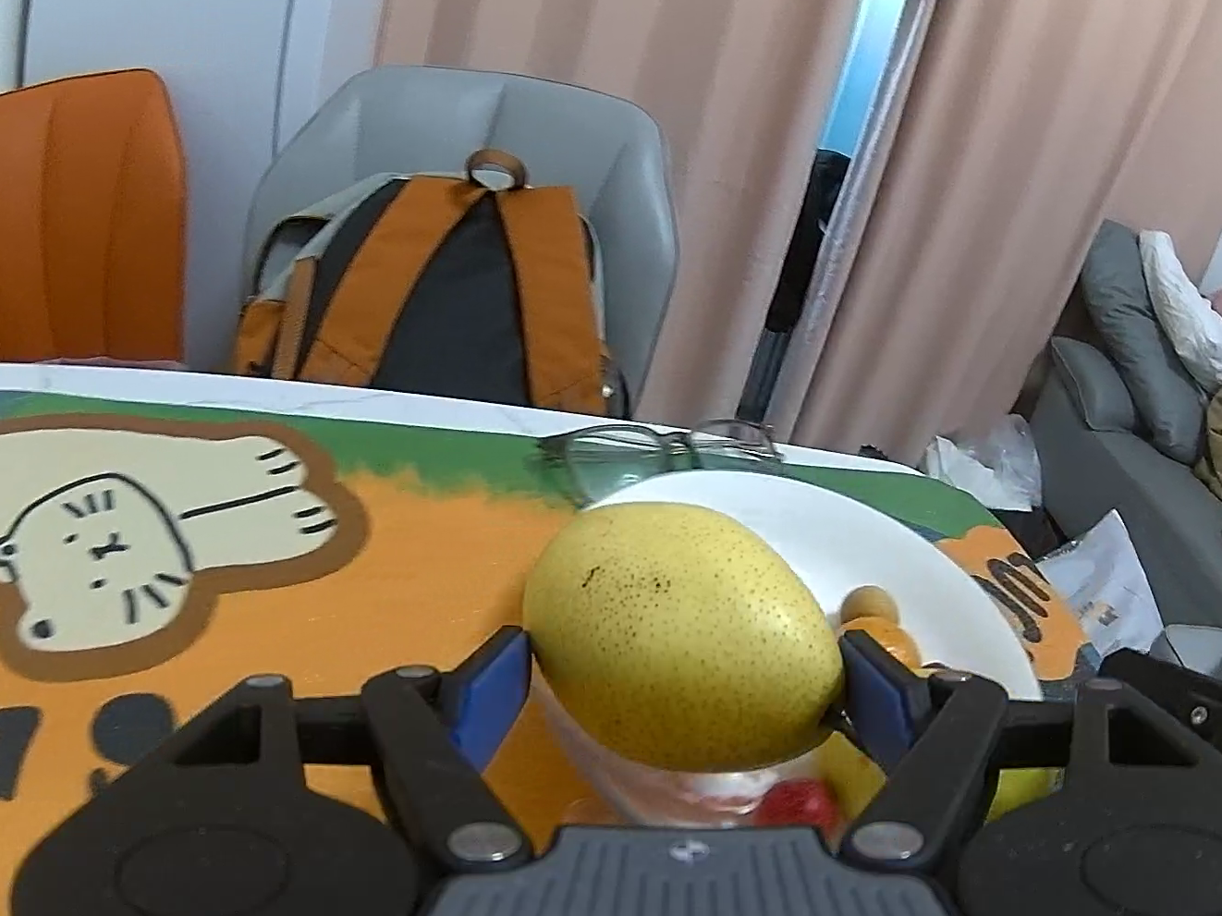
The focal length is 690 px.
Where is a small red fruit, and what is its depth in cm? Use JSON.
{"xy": [798, 800], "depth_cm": 19.8}
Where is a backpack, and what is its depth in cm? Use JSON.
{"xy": [418, 284], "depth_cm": 56.5}
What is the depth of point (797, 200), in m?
1.41
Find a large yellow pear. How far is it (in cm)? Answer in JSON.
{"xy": [675, 634], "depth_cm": 12.3}
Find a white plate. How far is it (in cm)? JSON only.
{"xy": [839, 546], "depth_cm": 31.9}
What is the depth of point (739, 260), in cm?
147.4
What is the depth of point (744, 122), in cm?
128.8
